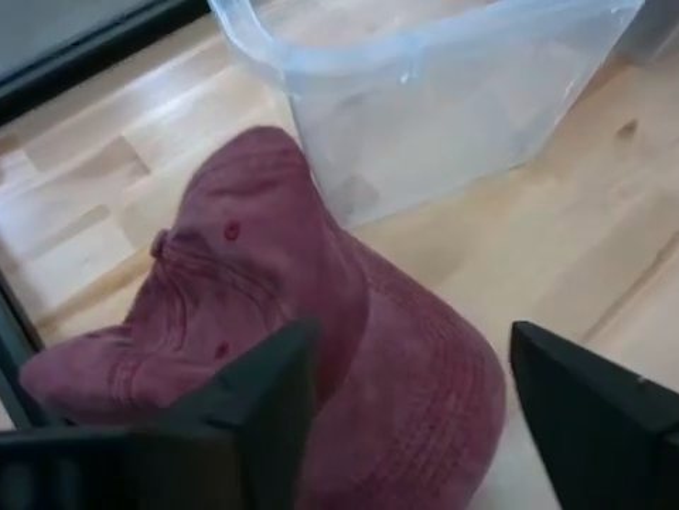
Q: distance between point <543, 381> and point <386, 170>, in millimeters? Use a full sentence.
Measured point to point, point <543, 381> and point <386, 170> are 162 mm apart.

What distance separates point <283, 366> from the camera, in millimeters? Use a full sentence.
From where the picture was taken, point <283, 366> is about 79 mm away.

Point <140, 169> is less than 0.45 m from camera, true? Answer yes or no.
Yes.

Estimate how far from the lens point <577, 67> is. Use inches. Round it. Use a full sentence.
The camera is separated from point <577, 67> by 8 in.

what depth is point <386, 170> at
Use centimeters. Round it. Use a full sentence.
In this image, the depth of point <386, 170> is roughly 23 cm.

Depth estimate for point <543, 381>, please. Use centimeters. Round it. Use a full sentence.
Point <543, 381> is at a depth of 9 cm.

